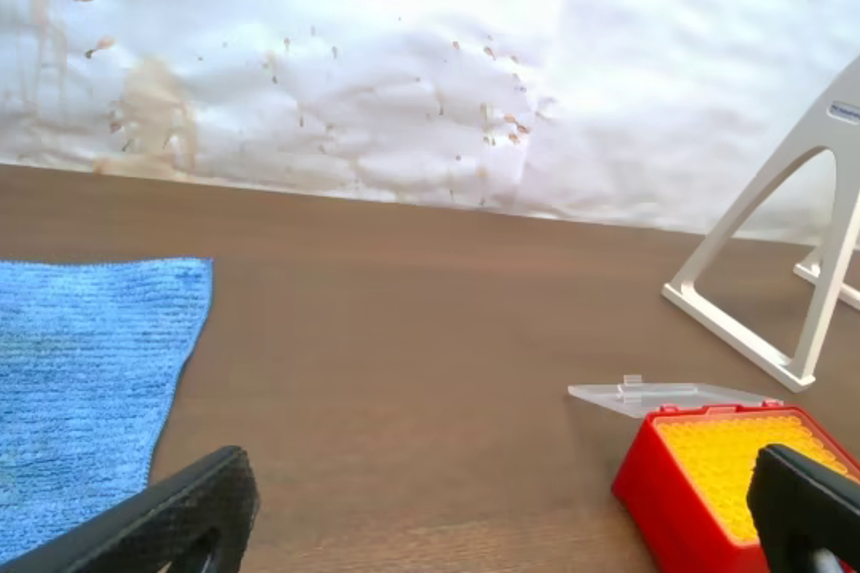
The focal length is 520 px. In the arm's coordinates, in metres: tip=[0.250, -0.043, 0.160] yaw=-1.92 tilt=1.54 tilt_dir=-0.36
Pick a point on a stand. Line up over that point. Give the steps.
Stand: at (852, 206)
Where the gripper would land: below the image
Gap right in the image ≈ 0.269 m
Gap up in the image ≈ 0.333 m
Image right, in the arm's axes = (cos(yaw), sin(yaw)) = (cos(-1.92), sin(-1.92)) = (-0.342, -0.940)
Image up, in the arm's axes = (-sin(yaw), cos(yaw)) = (0.940, -0.342)
Move = gap right * image right + gap up * image up = 0.269 * (-0.342, -0.940) + 0.333 * (0.940, -0.342) = (0.221, -0.367) m
Goal = tip + move = (0.250, -0.043) + (0.221, -0.367) = (0.471, -0.410) m
Length of the move = sqrt(0.221^2 + (-0.367)^2) = 0.428 m
Lined up already (within 0.02 m)? 0.428 >= 0.02, so no
